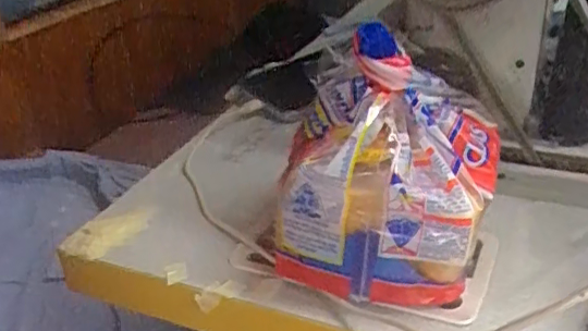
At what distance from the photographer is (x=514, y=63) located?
1.507 feet

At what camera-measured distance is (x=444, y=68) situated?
44.4cm

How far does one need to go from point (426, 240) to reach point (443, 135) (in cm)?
5.8

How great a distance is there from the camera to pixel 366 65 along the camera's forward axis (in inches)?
13.20

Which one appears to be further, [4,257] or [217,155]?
[4,257]

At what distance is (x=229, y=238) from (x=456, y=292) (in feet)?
0.471

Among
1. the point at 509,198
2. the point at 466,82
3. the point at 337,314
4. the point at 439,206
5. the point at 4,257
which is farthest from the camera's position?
the point at 4,257

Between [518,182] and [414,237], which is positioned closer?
[414,237]

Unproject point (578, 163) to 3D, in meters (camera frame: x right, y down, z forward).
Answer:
(0.205, -0.001, 0.443)

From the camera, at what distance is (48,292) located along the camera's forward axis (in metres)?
0.669

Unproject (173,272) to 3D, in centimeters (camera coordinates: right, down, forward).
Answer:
(-7.4, 6.6, 37.6)

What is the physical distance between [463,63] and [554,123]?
0.101 m

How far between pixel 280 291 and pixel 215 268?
47mm

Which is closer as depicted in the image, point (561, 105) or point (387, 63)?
point (387, 63)

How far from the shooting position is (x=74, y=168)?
0.785 metres

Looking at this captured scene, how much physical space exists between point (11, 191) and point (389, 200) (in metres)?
0.588

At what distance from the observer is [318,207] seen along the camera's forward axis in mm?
318

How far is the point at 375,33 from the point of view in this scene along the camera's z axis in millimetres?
324

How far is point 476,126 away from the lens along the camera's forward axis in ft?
1.128

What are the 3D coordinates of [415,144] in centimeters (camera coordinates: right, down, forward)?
(6.3, -1.1, 31.8)

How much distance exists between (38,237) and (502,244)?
0.542 meters

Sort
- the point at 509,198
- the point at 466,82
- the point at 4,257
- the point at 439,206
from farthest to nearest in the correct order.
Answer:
the point at 4,257
the point at 466,82
the point at 509,198
the point at 439,206

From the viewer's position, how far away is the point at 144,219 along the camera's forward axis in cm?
42.0
